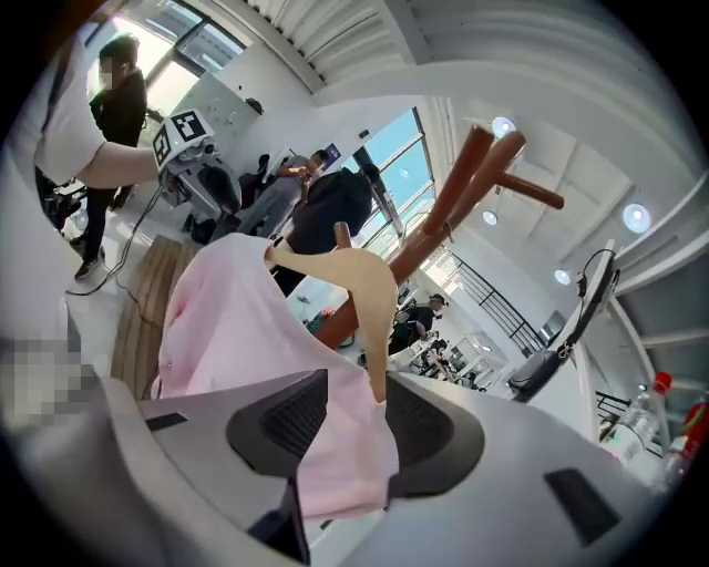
Would point (301, 171) be farther from the viewpoint than point (320, 382)?
a. Yes
b. No
Answer: a
Would point (327, 151) be farther from the viewpoint than point (266, 220)?
a. Yes
b. No
Answer: a
How far is point (252, 179) from me, looking through this camera?
a. 0.60 m
b. 1.06 m
c. 1.89 m
Answer: c
What's the distance to point (283, 205) from the camera position?
a. 0.98 m
b. 1.90 m
c. 3.72 m
Answer: b
